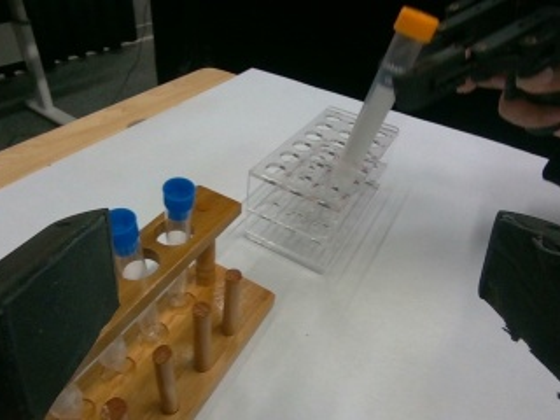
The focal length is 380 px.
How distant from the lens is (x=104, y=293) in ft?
0.268

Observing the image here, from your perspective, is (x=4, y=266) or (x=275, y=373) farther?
(x=275, y=373)

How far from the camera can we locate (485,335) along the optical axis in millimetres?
291

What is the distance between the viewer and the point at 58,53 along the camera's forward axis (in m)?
2.102

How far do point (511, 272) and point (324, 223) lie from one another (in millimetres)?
260

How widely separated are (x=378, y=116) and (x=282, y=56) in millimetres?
998

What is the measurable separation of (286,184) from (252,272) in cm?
7.8

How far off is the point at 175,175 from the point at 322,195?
0.186m

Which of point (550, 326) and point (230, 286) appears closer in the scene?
point (550, 326)

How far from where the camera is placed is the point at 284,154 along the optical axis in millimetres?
330

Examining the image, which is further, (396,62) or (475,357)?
(475,357)

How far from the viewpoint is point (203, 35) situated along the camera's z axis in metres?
1.386

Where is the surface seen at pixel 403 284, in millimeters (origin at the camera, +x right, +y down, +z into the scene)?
(102, 62, 321)

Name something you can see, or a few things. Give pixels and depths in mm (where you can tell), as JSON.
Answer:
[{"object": "wooden rack", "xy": [189, 305]}, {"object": "clear plastic rack", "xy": [310, 202]}, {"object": "tube", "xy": [378, 104], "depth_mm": 231}]

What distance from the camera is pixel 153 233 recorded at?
214 mm

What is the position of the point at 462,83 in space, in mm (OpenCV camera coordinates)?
(103, -72, 219)

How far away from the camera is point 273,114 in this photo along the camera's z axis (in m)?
0.542

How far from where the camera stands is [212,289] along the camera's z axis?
0.904 ft
